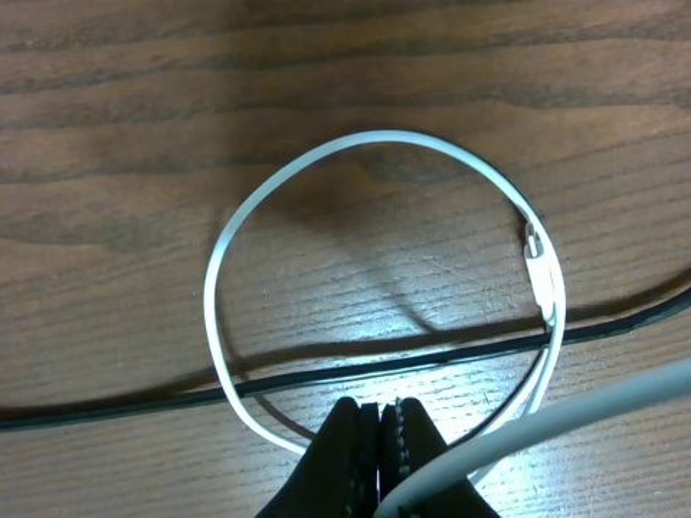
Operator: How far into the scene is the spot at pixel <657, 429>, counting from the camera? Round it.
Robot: Estimated at 15cm.
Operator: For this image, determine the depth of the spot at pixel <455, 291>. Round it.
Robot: It's 14cm away.
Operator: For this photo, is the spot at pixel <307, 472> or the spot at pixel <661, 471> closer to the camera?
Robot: Should be the spot at pixel <307, 472>.
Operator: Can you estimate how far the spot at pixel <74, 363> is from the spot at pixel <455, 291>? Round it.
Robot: My estimate is 12cm.
